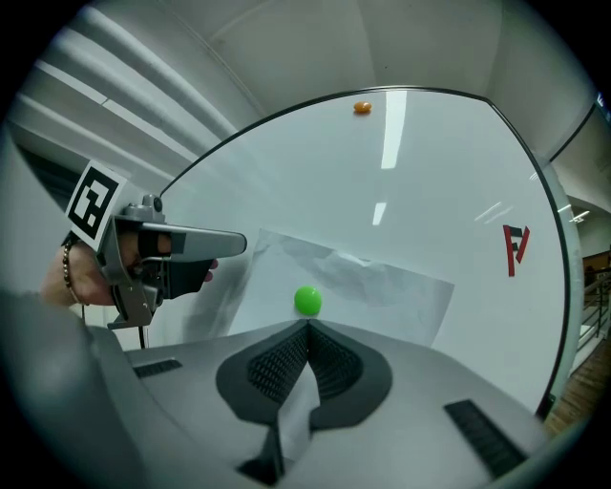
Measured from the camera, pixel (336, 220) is 156 millimetres away.
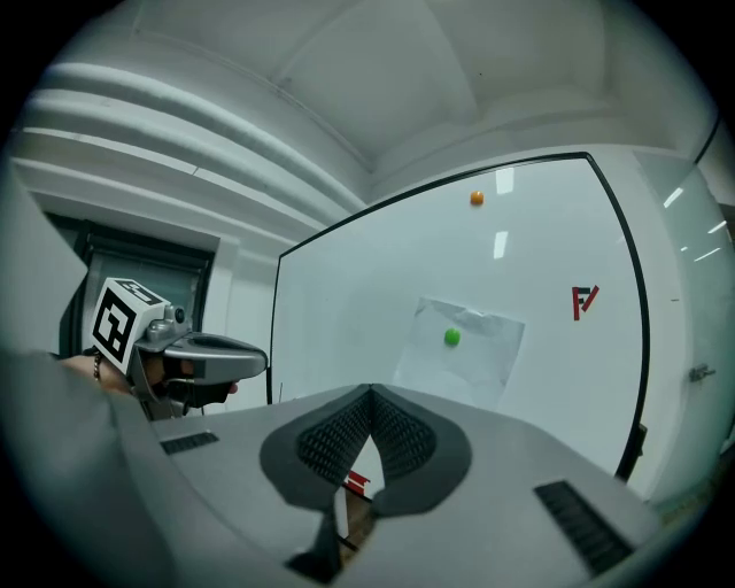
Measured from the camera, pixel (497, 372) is 254 millimetres away.
